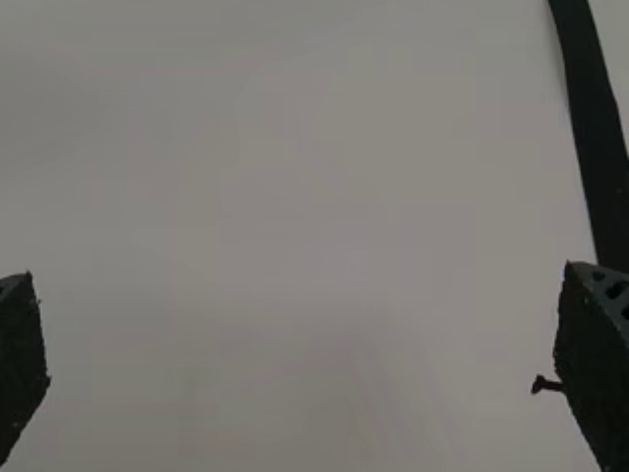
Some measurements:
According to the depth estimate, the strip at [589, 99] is 41.1 centimetres from the camera.
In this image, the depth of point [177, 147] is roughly 39.6 centimetres.
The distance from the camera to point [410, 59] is 43.7 centimetres.
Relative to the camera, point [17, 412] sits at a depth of 11.4 centimetres.
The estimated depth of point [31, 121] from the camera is 41.3 centimetres.
